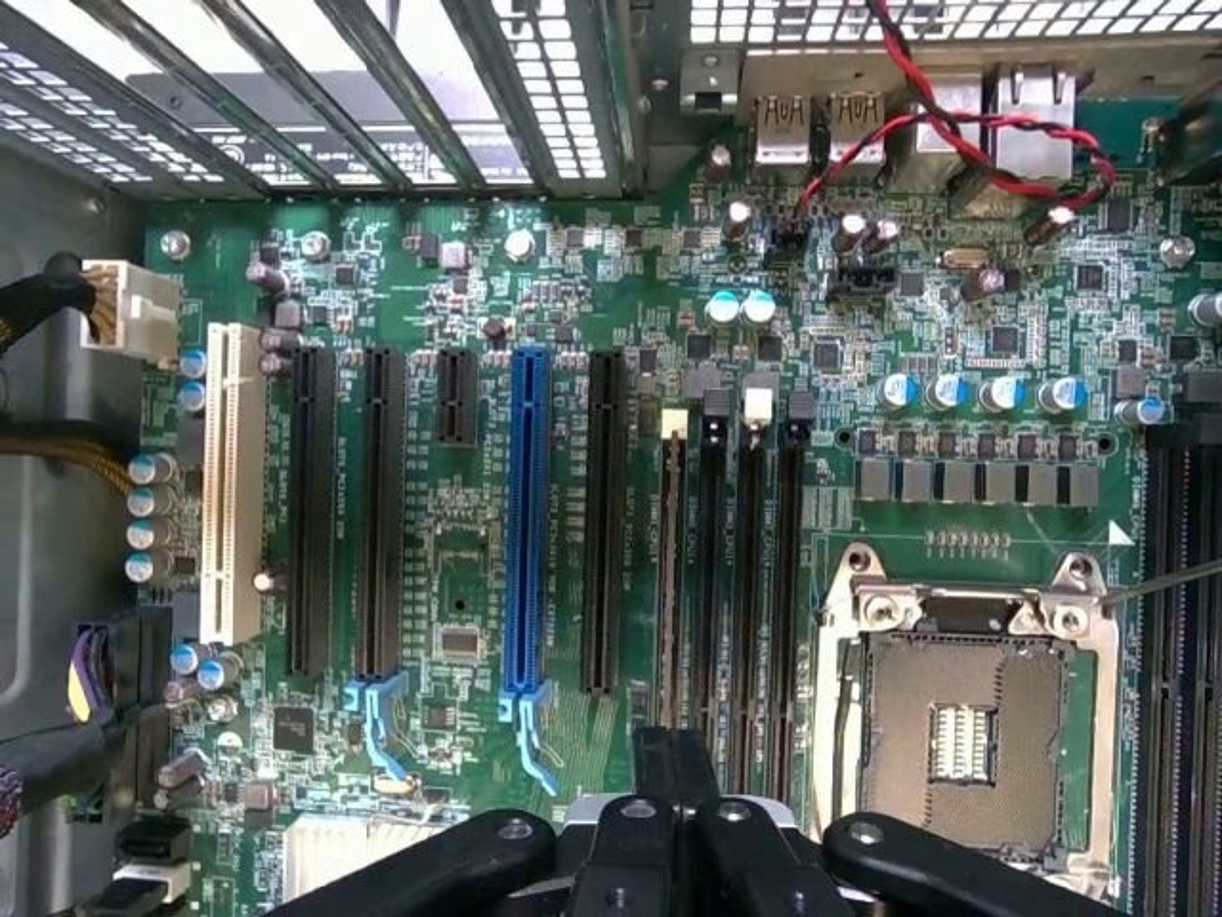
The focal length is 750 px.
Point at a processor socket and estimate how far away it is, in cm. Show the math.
Position in the image: (959, 719)
Opposite edges: (812, 711), (1114, 725)
Span in the image = sqrt((1114 - 812)^2 + (725 - 711)^2) = 302 px
Real span: about 7.8 cm
Depth = focal length * real span / span in the image = 750 * 7.8 / 302 = 19.4 cm
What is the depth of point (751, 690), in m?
0.200
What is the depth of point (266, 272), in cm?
20.2
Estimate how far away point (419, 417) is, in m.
0.210
